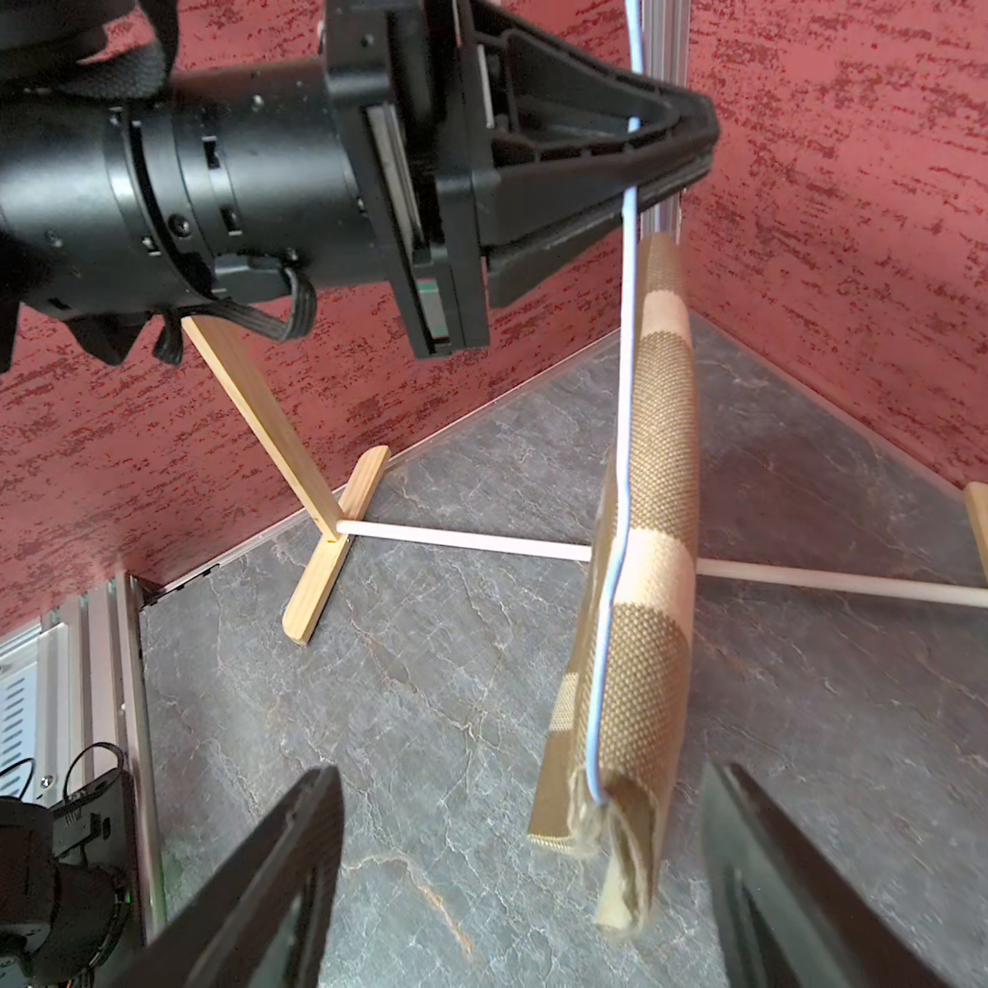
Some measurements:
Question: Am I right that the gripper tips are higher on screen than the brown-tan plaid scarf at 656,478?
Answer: No.

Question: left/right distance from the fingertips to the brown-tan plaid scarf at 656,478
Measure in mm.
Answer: It's 51 mm to the right.

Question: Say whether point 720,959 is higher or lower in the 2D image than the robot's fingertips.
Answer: Point 720,959 is lower in the 2D image.

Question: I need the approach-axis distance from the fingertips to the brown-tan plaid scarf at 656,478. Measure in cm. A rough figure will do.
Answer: That'd be 12 cm.

